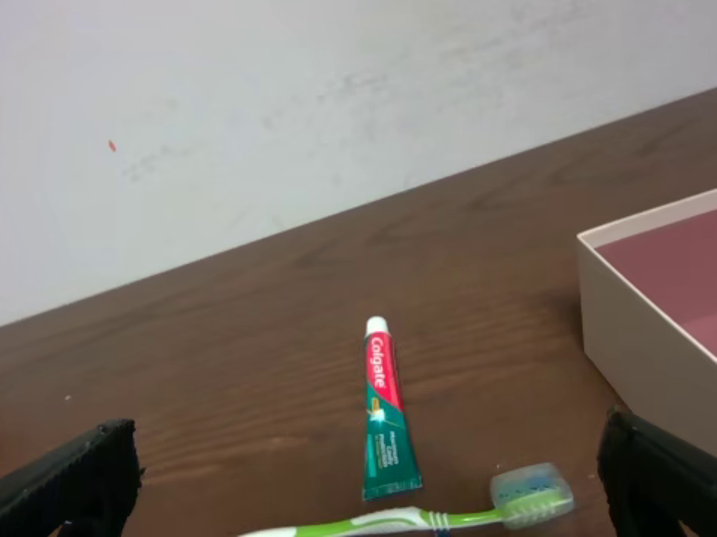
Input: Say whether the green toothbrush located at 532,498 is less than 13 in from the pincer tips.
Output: yep
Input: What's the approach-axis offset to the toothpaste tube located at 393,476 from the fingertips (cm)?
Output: ~12.4 cm
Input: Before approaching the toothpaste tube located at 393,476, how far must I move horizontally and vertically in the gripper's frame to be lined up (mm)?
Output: right 20 mm; down 154 mm
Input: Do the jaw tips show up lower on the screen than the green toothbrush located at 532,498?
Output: nope
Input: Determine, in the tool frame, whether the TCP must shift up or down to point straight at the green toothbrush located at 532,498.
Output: down
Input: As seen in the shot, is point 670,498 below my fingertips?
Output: yep
